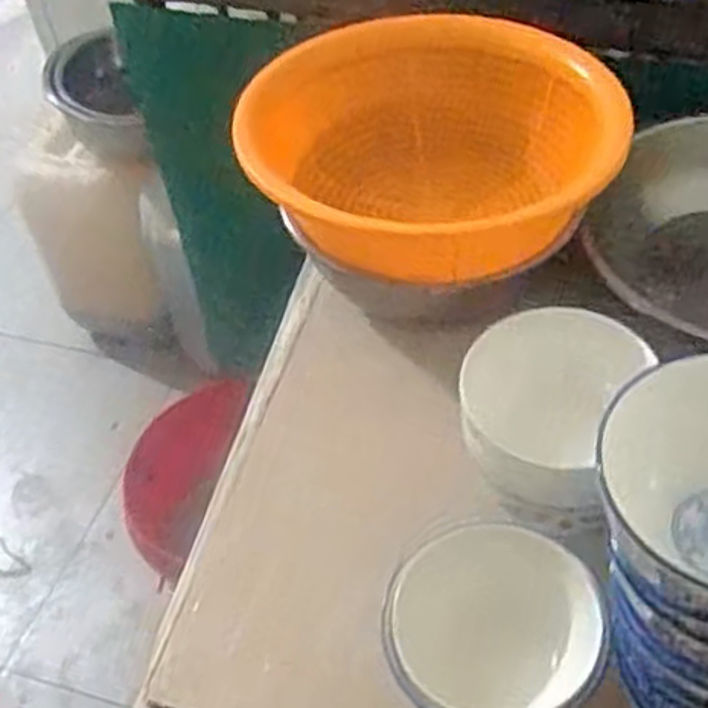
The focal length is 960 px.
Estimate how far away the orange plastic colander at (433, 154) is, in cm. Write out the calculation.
Edges: (229, 130), (635, 130)
Actual span ≈ 32.3 cm
Span in pixels = 635 − 229 = 406 px
Depth = focal length × actual span ÷ span in pixels = 960 × 32.3 ÷ 406 = 76.4 cm
